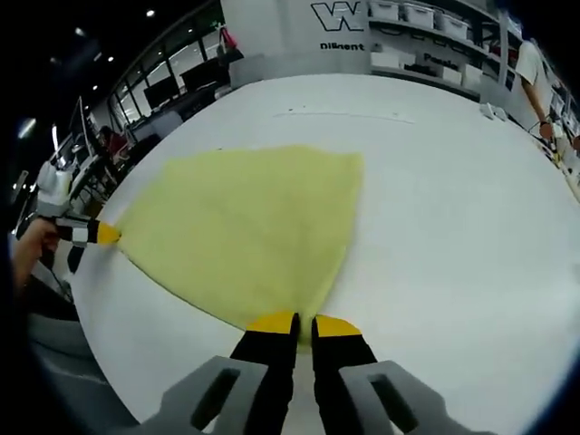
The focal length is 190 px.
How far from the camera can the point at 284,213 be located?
0.171m

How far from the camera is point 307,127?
296mm

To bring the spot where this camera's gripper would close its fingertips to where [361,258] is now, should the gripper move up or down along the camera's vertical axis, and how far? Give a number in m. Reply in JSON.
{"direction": "up", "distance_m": 0.030}

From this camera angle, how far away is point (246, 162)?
237 mm

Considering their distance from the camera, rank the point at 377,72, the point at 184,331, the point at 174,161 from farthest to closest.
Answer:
the point at 377,72, the point at 174,161, the point at 184,331

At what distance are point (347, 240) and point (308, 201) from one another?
52 mm

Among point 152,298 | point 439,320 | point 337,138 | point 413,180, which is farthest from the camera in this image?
point 337,138

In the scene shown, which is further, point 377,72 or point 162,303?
point 377,72

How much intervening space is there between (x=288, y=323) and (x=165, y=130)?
7.999 feet

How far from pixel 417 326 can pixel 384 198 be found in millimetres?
124

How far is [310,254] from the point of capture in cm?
14.3

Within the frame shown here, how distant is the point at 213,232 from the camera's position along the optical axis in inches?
6.78

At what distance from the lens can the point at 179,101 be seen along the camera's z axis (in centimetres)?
141.6

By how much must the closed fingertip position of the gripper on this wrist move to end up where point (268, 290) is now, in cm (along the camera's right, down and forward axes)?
(-3.4, -1.0, 0.3)

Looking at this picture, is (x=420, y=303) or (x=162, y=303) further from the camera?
(x=162, y=303)

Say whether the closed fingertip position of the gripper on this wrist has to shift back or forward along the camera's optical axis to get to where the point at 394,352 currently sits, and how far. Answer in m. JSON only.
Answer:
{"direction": "back", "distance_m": 0.031}

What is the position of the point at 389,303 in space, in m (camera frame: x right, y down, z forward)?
(0.063, 0.055, 0.120)

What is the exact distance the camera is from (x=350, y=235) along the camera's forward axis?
155 millimetres

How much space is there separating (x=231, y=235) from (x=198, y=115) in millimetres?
670

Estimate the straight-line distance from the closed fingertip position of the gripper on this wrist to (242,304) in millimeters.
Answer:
54

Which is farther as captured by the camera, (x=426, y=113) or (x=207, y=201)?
(x=426, y=113)

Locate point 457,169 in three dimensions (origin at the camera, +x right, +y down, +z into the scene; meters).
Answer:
(0.216, -0.079, 0.191)

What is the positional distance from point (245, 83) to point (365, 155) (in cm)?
224.4

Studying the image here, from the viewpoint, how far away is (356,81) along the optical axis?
0.535 metres

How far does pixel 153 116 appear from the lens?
143.6 centimetres

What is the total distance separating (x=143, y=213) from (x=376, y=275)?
316 millimetres

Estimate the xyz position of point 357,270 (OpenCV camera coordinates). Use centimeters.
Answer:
(4.3, 3.3, 13.9)
